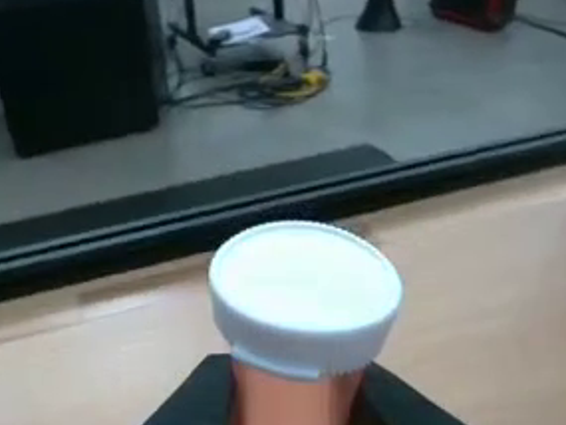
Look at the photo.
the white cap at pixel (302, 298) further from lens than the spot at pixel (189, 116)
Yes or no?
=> no
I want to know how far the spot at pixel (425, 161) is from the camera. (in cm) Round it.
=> 42 cm, roughly.
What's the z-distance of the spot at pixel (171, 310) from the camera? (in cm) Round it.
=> The spot at pixel (171, 310) sits about 26 cm away.
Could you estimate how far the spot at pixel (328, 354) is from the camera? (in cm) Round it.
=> 8 cm from the camera.
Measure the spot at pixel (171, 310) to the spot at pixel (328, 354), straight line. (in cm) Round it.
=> I get 19 cm.
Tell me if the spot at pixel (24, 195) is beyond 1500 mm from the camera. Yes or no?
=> yes
